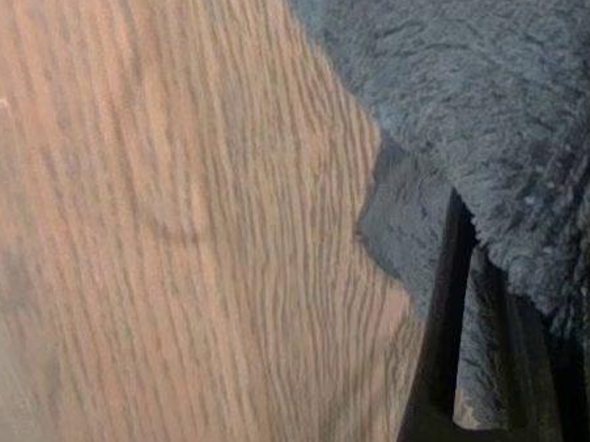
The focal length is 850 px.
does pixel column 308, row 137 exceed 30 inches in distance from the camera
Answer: No
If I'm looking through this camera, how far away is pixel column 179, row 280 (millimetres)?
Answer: 402 millimetres
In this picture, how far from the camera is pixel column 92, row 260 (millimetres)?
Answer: 409 millimetres
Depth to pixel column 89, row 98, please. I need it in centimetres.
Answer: 36.8 centimetres
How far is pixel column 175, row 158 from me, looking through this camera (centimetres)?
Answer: 37.1 centimetres
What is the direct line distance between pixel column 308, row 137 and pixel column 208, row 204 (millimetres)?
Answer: 57 millimetres
